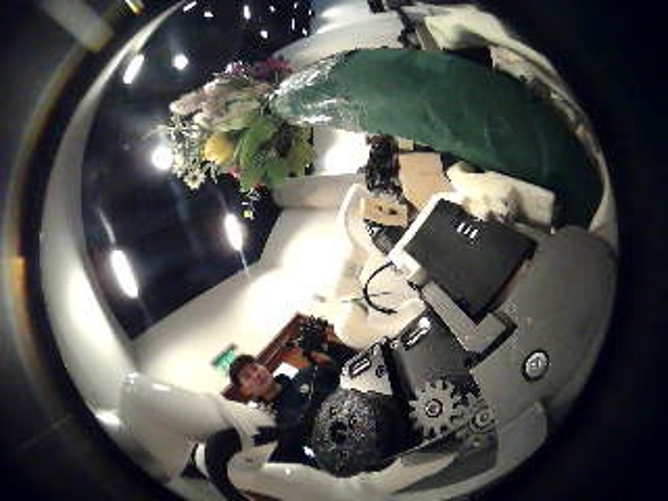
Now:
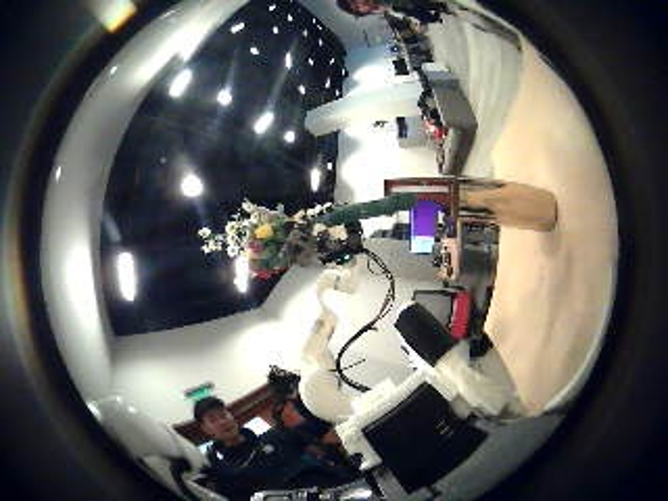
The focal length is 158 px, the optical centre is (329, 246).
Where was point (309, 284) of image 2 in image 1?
[302, 228]
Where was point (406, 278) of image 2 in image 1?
hidden
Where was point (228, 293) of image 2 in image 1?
[225, 255]
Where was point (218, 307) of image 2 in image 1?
[218, 272]
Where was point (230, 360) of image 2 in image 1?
[244, 316]
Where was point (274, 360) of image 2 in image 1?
[285, 305]
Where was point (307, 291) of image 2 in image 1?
[301, 235]
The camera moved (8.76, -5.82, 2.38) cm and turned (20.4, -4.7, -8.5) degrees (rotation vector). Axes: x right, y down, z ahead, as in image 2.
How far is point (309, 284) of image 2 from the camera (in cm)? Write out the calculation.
In image 1: (302, 228)
Lens distortion: small
Corrected for the turn = (302, 228) rotated by (-20.4, 4.7, 8.5) degrees = (314, 282)
Parallax in x = 314 − 309 = 5 px, too small to triangulate
Depth by eye ≈ 321.3 cm
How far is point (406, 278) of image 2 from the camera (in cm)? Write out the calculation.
In image 1: hidden, so can't triangulate
Depth by eye ≈ 233.0 cm
